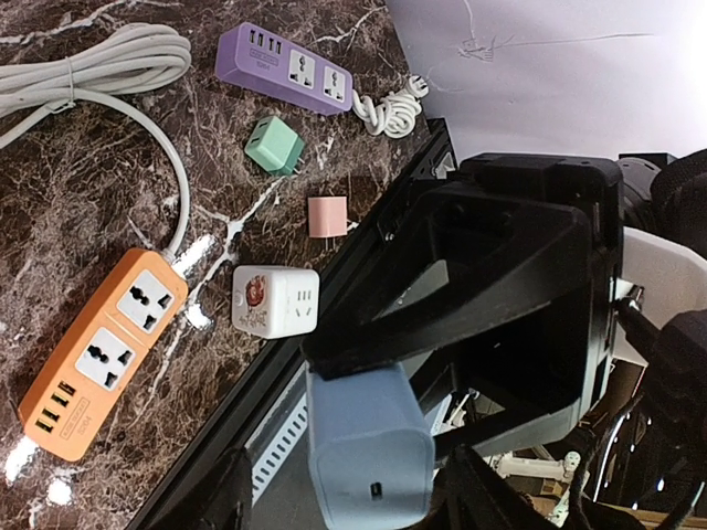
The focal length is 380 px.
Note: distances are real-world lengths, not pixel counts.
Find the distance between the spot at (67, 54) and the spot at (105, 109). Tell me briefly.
Straight line: 5.3 centimeters.
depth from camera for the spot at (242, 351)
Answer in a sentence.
It's roughly 34.4 centimeters from the lens.
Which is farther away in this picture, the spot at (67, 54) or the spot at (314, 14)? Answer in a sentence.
The more distant is the spot at (314, 14).
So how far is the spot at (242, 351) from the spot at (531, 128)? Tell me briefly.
Approximately 58.1 centimeters.
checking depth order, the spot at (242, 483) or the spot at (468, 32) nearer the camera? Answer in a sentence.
The spot at (242, 483) is the nearer one.
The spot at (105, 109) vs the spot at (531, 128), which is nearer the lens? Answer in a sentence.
The spot at (105, 109) is nearer the lens.
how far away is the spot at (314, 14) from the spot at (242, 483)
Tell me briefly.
Looks like 45.3 centimeters.
